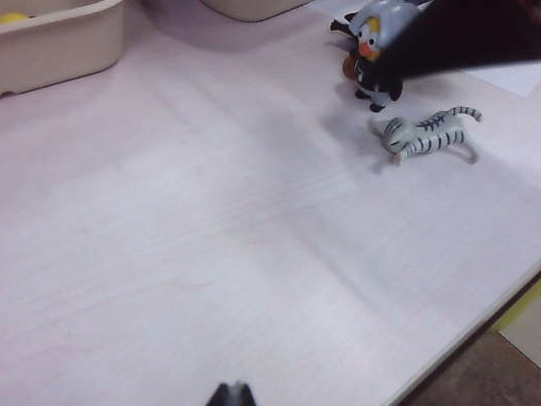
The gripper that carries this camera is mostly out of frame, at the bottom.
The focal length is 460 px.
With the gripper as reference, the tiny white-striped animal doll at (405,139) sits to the right.
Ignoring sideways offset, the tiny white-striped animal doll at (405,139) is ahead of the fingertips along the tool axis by 6.8 in.
